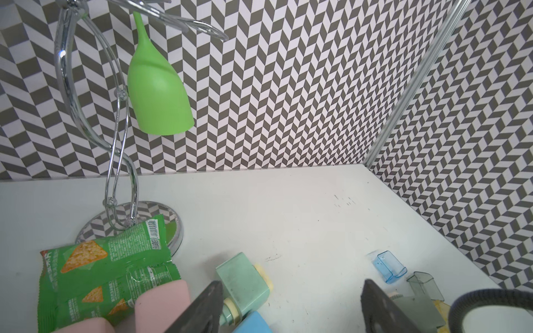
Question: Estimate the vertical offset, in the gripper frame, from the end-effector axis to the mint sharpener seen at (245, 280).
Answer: Down by 17.9 centimetres.

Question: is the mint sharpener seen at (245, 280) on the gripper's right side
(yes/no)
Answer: No.

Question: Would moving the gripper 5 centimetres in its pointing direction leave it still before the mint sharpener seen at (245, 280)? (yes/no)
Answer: Yes.

